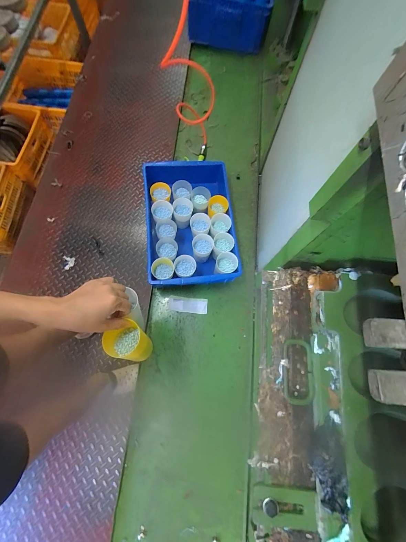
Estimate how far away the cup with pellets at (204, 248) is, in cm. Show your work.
Edges: (202, 233), (202, 262)
True span ≈ 9.2 cm
Span in pixels = 262 − 233 = 29 px
Focal length ≈ 240 px
Distance = focal length × true span ÷ span in pixels = 240 × 9.2 ÷ 29 = 76.1 cm
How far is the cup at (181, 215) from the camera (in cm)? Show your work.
Edges: (183, 197), (183, 228)
True span ≈ 10.1 cm
Span in pixels = 228 − 197 = 31 px
Distance = focal length × true span ÷ span in pixels = 240 × 10.1 ÷ 31 = 78.2 cm
